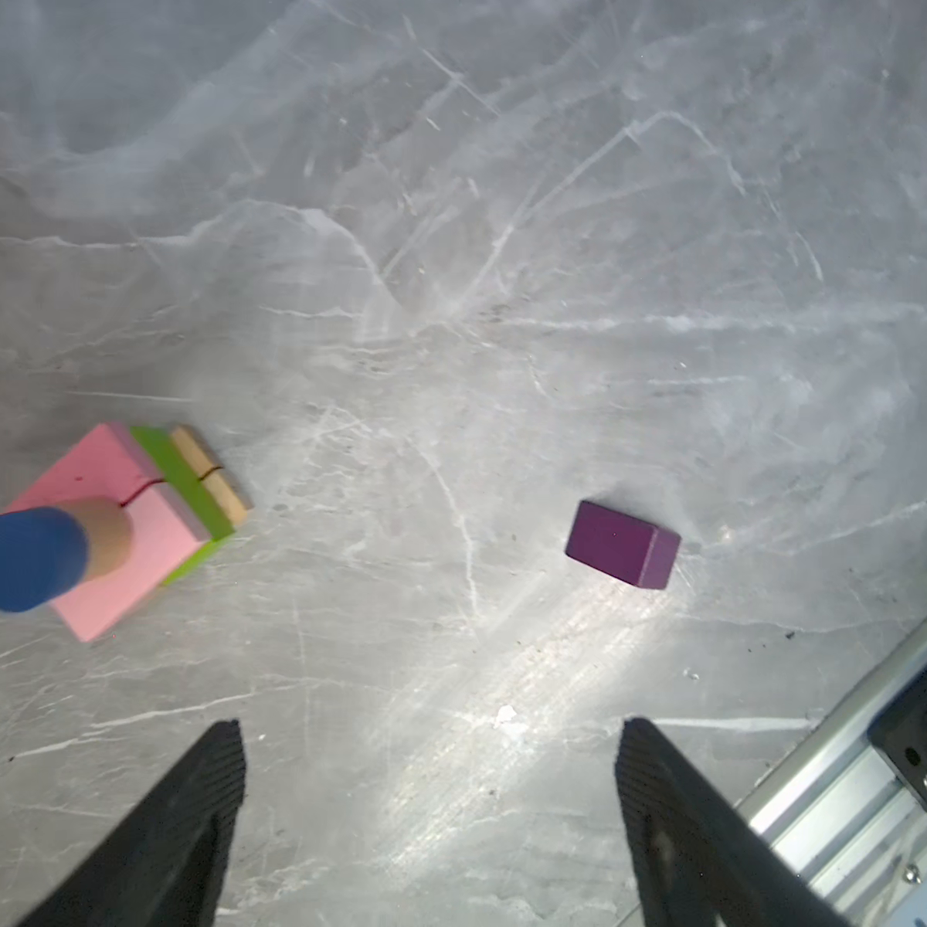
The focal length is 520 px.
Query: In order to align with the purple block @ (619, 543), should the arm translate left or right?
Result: right
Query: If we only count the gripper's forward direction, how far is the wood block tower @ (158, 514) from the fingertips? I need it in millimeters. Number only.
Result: 118
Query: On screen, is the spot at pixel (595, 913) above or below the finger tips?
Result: below
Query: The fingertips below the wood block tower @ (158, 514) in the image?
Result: yes
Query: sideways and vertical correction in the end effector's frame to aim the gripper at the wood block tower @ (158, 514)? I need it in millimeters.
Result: 108 to the left, 27 down
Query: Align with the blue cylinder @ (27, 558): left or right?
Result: left
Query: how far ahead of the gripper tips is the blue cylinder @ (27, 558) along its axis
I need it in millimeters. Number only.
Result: 75
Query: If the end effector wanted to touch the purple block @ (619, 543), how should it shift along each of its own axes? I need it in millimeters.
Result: 96 to the right, 65 down, 150 forward
